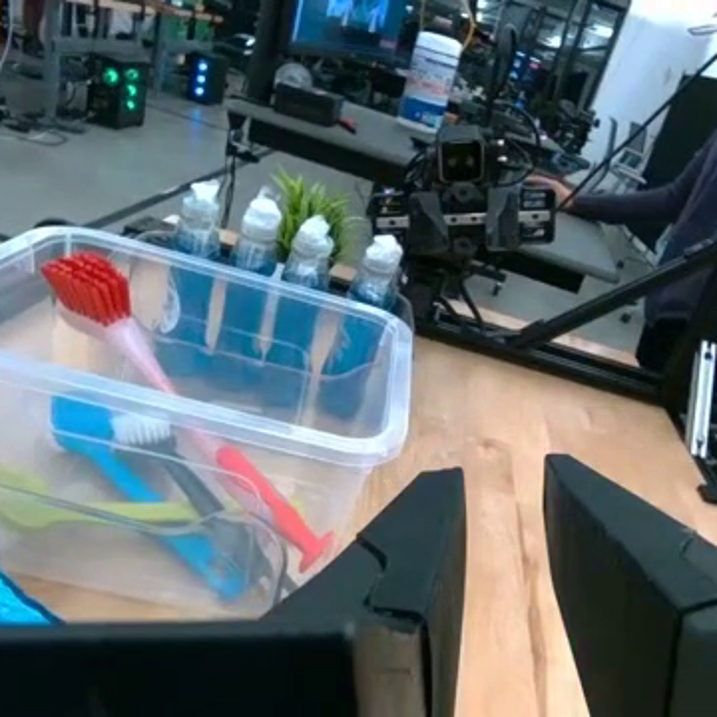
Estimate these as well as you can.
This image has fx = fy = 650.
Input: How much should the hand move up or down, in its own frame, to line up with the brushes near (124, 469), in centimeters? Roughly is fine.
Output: You'd move 10 centimeters down.
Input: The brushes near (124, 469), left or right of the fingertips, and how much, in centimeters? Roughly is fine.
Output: Roughly 17 centimeters to the left.
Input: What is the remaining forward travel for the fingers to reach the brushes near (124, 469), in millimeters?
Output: Roughly 187 millimeters ahead of the tips.
